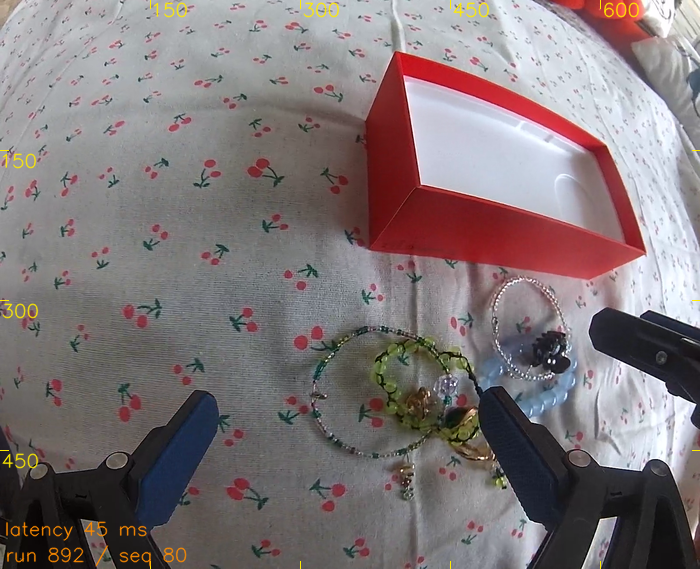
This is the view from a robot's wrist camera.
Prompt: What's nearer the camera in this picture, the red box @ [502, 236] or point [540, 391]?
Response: the red box @ [502, 236]

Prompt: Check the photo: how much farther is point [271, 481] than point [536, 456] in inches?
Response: 2 inches

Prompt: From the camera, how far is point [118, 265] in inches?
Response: 5 inches

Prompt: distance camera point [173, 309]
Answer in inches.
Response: 5 inches

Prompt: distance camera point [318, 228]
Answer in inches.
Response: 6 inches

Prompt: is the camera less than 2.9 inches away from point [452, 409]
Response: nope

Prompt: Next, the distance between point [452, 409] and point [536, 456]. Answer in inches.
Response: 3 inches

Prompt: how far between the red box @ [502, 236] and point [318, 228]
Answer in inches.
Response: 3 inches

